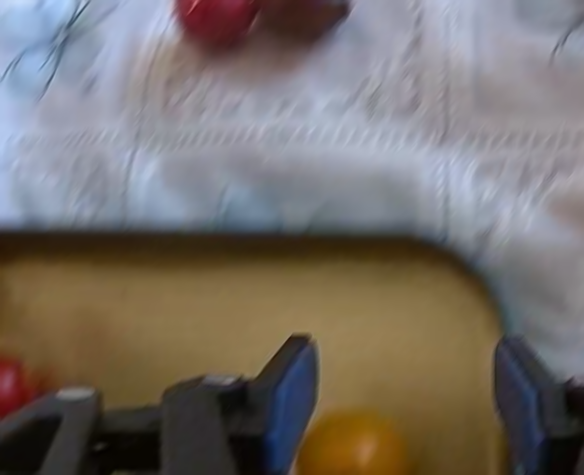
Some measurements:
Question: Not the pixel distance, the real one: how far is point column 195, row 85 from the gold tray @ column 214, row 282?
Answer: Looks like 8.9 cm.

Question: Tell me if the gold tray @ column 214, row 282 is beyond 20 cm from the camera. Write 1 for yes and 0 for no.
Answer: 1

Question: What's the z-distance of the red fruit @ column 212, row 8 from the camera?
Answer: I'd say 27.5 cm.

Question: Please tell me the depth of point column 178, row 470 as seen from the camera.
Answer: I'd estimate 7.4 cm.

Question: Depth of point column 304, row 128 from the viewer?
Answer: Point column 304, row 128 sits about 27.2 cm away.

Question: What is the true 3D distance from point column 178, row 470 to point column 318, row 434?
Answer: Just about 14.8 cm.

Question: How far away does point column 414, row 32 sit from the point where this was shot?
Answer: That's 27.3 cm.

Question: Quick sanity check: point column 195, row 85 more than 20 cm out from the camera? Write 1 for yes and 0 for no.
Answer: 1

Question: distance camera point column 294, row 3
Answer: The depth is 27.1 cm.

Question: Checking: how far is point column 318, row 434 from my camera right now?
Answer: Around 21.6 cm.

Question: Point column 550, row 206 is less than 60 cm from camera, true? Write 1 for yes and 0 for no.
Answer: 1

